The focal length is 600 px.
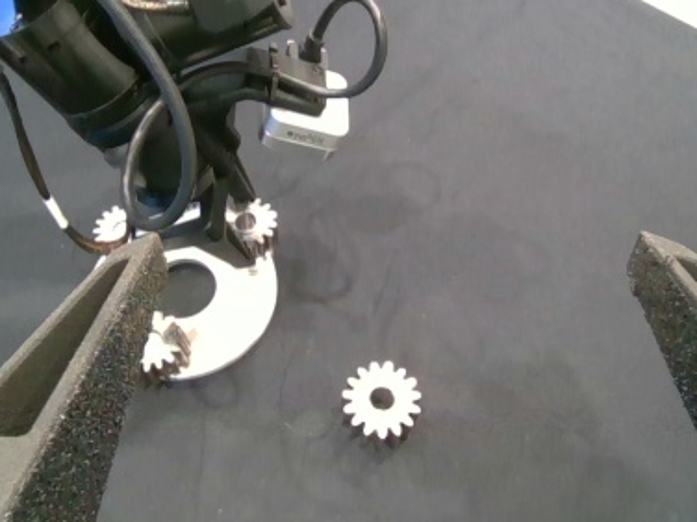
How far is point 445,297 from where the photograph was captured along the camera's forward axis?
1.475ft

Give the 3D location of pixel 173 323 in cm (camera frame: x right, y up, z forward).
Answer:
(-12.3, -4.4, 42.1)

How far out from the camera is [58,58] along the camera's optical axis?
269mm

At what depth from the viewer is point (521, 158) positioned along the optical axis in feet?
1.698

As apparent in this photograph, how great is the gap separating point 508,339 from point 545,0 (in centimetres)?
38.4

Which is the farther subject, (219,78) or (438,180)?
(438,180)

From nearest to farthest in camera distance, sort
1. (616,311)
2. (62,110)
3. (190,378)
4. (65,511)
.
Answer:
(65,511)
(62,110)
(190,378)
(616,311)

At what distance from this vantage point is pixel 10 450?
7.3cm

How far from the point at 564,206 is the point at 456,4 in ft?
0.840

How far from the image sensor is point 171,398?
1.329 feet

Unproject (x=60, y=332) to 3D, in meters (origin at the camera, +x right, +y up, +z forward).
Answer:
(-0.045, -0.011, 0.094)

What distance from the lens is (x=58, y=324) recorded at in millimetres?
94

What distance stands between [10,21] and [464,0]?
0.473m

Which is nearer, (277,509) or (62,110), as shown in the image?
(62,110)

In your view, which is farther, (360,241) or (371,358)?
(360,241)

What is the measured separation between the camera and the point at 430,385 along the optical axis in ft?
1.361

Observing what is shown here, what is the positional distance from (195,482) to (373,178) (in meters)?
0.271

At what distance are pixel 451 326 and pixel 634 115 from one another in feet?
0.913

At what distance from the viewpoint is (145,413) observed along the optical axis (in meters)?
0.400

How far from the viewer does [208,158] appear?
1.096 feet

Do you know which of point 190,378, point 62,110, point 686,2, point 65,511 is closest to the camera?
point 65,511

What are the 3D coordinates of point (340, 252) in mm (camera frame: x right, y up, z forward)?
(-7, 6, 466)

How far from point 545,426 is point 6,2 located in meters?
0.388
